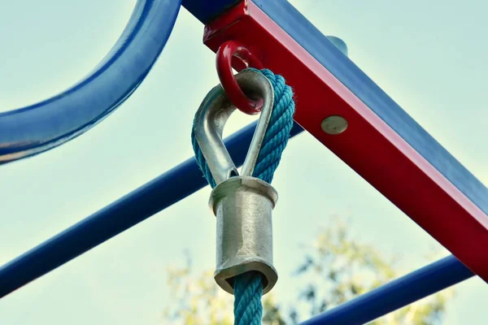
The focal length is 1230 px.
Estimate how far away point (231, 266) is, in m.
0.590
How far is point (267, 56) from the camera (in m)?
0.833
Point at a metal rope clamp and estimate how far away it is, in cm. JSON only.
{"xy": [236, 189], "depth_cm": 61.0}
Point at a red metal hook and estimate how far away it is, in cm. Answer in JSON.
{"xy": [230, 79], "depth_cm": 72.4}
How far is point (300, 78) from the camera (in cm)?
85.3
